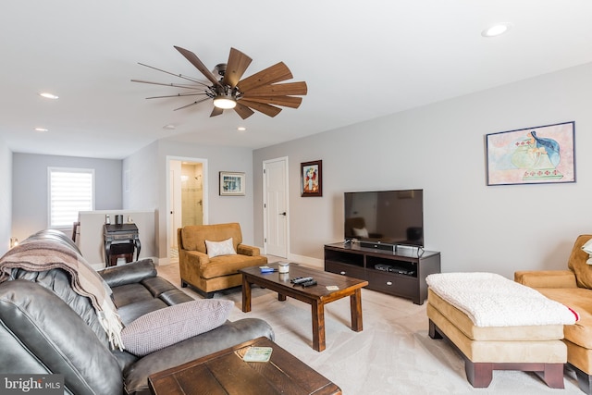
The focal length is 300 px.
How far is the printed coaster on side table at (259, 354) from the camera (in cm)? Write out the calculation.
Edges: (243, 354), (271, 354)
Real size across the view ~ 11.1 cm
Size in pixels = 271 - 243 = 28 px
Distance = focal length * real size / size in pixels = 300 * 11.1 / 28 = 118.9 cm
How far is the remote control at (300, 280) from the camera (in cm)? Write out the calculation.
Edges: (290, 282), (313, 278)
Real size across the view ~ 20.7 cm
Size in pixels = sqrt((313 - 290)**2 + (282 - 278)**2) = 23 px
Distance = focal length * real size / size in pixels = 300 * 20.7 / 23 = 270.0 cm
